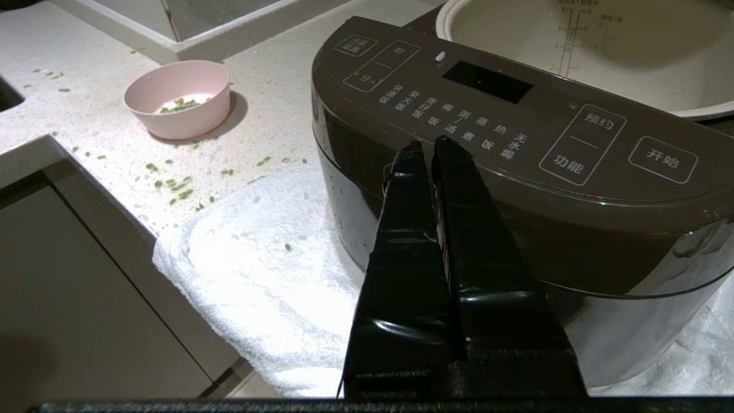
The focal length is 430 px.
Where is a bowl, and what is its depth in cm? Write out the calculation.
Pixel: (184, 117)
Opposite edges: (131, 112), (230, 90)
Apparent span = sqrt((230 - 131)^2 + (112 - 90)^2) = 101 px
Real span ≈ 12.2 cm
Distance from the camera = focal length * real span / apparent span = 430 * 12.2 / 101 = 51.9 cm
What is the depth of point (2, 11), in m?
0.79
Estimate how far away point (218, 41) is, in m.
0.62
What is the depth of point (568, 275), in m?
0.17
